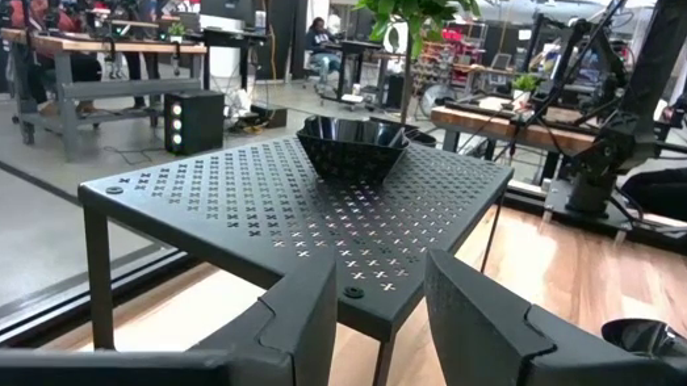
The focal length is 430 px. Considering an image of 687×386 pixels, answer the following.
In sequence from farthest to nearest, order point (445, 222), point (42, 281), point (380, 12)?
point (42, 281) → point (380, 12) → point (445, 222)

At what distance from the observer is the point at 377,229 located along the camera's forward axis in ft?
0.86

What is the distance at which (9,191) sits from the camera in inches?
99.88

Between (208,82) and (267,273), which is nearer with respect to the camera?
(267,273)

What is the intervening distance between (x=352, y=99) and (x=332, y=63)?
426mm

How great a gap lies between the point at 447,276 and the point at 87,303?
0.37 meters

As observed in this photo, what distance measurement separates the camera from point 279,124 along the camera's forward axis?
4.02 metres

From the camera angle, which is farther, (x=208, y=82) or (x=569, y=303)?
(x=208, y=82)

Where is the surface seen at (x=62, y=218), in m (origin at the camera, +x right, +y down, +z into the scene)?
(-1.489, 0.136, 2.261)

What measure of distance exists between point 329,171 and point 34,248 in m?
2.15

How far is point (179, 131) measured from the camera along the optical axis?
3318 millimetres

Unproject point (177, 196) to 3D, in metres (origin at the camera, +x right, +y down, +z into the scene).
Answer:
(-0.109, 0.002, 0.281)

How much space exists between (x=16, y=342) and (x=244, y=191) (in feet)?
0.68

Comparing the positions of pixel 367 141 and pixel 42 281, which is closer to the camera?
pixel 367 141

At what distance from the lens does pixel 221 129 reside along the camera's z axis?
3.62m

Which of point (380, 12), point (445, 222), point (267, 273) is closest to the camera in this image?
point (267, 273)

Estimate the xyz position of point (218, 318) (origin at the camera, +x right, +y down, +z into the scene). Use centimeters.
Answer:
(-10.8, 10.9, 36.8)

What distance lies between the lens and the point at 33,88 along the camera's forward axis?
336.7 cm

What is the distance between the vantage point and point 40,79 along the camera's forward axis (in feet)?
10.71

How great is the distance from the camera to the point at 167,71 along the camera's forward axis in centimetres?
369.8

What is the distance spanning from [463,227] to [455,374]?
7.96 inches

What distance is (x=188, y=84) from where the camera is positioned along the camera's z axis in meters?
3.57

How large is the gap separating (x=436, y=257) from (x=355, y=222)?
17.1 cm
